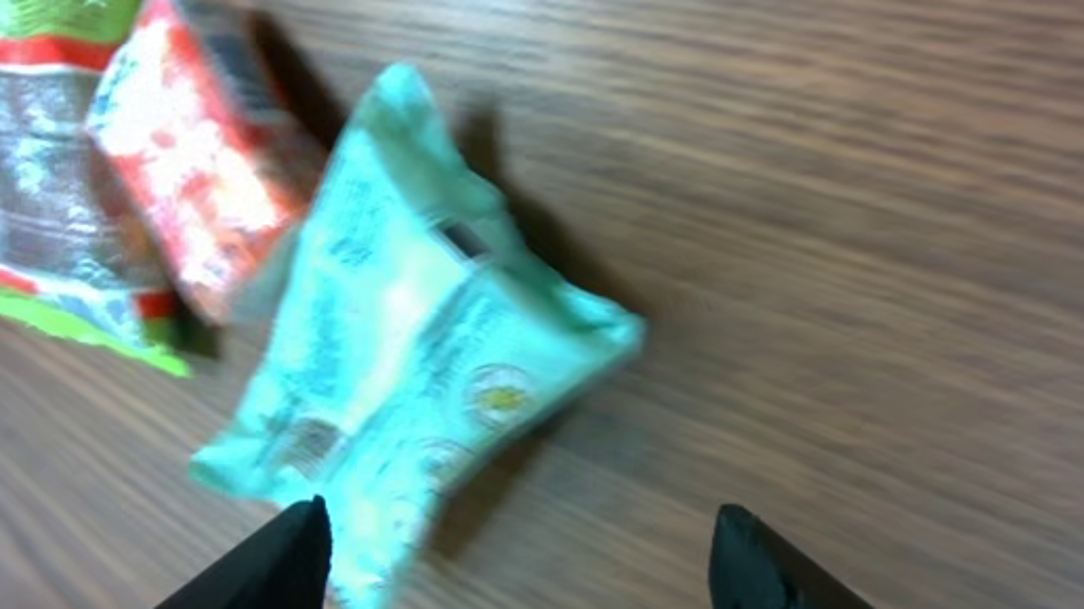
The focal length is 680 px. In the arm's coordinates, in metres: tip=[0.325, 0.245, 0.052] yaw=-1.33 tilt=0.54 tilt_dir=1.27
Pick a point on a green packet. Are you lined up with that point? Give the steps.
Green packet: pixel (438, 341)
Spot straight below the gripper: (651, 405)
Gap right in the picture ≈ -0.030 m
Gap up in the picture ≈ 0.019 m
Picture right, in the arm's axes = (cos(yaw), sin(yaw)) = (cos(-1.33), sin(-1.33)) = (0.238, -0.971)
Picture up, in the arm's axes = (-sin(yaw), cos(yaw)) = (0.971, 0.238)
Move = gap right * picture right + gap up * picture up = -0.030 * (0.238, -0.971) + 0.019 * (0.971, 0.238) = (0.011, 0.034) m
Target = tip + move = (0.325, 0.245) + (0.011, 0.034) = (0.336, 0.279) m
Length of the move = sqrt(0.011^2 + 0.034^2) = 0.036 m
Lined up (within 0.02 m)? 0.036 >= 0.02, so no
